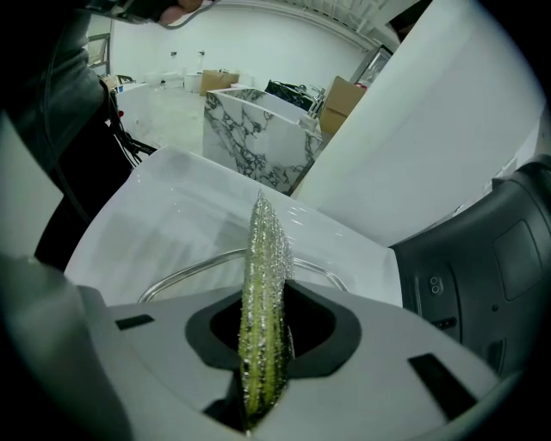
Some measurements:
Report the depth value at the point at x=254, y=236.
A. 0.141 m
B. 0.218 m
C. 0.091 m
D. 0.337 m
C
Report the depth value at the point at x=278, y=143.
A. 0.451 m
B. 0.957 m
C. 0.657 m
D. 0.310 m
A
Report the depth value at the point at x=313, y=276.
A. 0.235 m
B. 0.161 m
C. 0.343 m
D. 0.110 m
B
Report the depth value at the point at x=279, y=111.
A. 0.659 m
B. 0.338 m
A
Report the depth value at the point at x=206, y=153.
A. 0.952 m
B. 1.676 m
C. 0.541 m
C
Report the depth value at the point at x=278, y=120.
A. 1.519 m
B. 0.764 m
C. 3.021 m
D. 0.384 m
D
